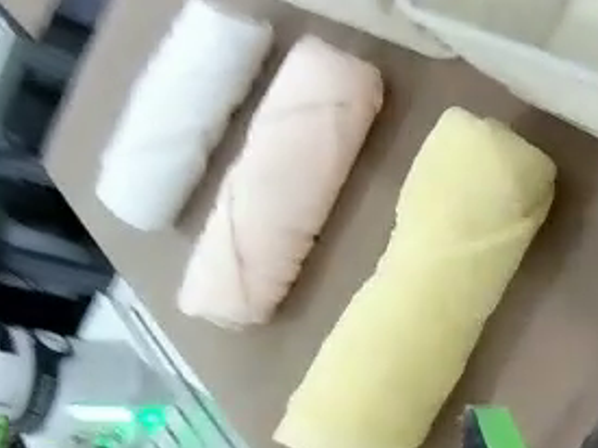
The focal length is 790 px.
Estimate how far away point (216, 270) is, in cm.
55.4
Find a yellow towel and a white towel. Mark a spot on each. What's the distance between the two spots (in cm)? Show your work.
Yellow towel: pixel (385, 370), depth ≈ 42.1 cm
White towel: pixel (196, 77), depth ≈ 64.5 cm
Offset across the image ≈ 23.6 cm
Depth offset = 64.5 - 42.1 = 22.4 cm
Straight-line distance = √(offset across the image² + depth offset²) = √(23.6² + 22.4²) = 32.5 cm
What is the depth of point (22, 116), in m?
1.855
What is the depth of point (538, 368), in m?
0.420
